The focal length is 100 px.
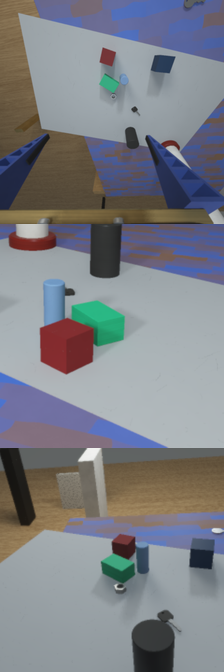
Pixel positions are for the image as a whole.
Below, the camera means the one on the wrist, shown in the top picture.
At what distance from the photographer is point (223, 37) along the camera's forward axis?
0.270 meters

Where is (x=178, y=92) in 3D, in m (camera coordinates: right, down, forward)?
(0.239, -0.070, 0.347)

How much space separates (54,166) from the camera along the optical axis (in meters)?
2.138

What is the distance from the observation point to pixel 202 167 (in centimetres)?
55.4

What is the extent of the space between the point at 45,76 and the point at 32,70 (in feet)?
0.143

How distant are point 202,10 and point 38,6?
1.383 ft

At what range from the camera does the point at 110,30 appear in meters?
0.270

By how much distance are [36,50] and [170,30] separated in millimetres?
397

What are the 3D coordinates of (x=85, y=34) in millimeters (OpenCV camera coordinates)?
(-75, -220, 276)

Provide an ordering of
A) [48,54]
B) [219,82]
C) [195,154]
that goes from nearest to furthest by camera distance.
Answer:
[48,54] → [219,82] → [195,154]

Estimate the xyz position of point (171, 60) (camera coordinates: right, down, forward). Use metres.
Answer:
(0.163, -0.140, 0.263)

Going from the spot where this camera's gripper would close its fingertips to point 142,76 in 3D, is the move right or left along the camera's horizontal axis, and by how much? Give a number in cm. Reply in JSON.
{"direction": "right", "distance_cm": 11.9}

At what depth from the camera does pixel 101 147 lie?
19.66 inches

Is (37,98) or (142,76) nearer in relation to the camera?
(142,76)

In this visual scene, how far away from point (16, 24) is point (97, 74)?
1.344m

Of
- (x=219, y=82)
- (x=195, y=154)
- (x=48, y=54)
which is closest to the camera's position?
(x=48, y=54)

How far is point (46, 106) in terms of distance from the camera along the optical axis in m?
0.393

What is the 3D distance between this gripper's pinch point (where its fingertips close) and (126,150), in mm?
448

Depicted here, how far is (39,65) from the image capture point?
12.57 inches

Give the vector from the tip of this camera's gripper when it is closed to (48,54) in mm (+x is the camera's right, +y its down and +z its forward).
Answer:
(-185, -207, 199)

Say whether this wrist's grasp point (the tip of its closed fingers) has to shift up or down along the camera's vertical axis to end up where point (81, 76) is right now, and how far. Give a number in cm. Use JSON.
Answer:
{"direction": "up", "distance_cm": 14.7}

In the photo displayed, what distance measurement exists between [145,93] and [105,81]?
0.154 meters

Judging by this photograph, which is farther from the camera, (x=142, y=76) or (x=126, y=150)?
(x=126, y=150)

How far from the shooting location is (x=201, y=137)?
44.7 cm

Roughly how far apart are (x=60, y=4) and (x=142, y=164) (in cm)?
72.4

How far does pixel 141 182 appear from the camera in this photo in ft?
2.146

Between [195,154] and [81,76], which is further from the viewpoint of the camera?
[195,154]
